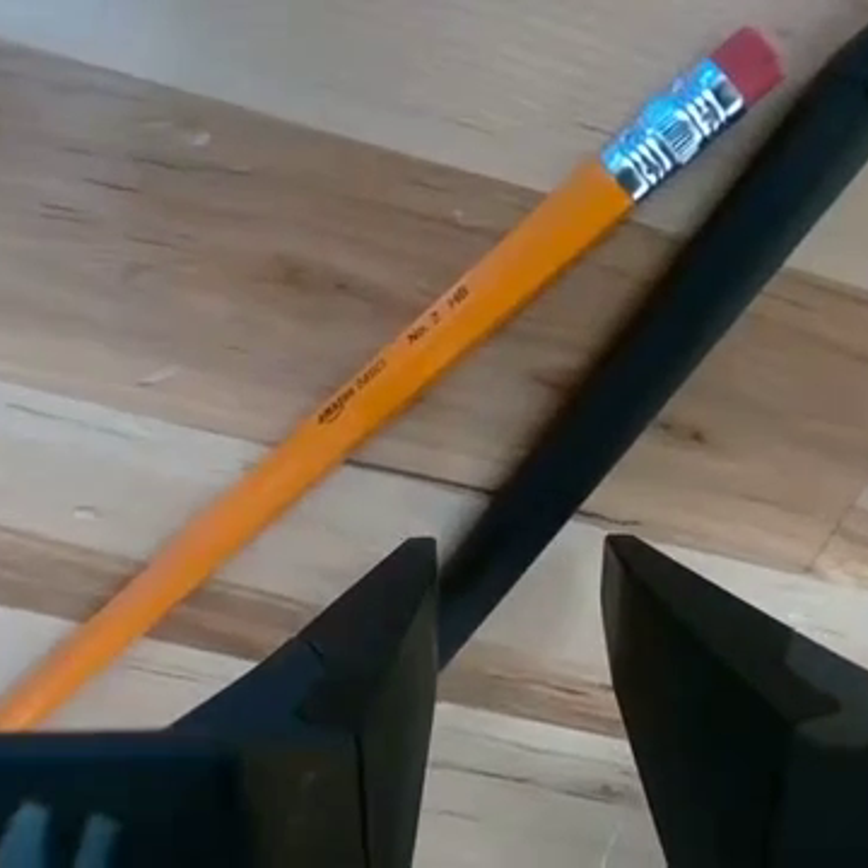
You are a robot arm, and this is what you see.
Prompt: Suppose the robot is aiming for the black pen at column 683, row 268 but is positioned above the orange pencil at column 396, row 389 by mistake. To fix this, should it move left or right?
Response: Right.

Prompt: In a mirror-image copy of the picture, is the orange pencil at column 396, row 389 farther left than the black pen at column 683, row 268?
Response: No.

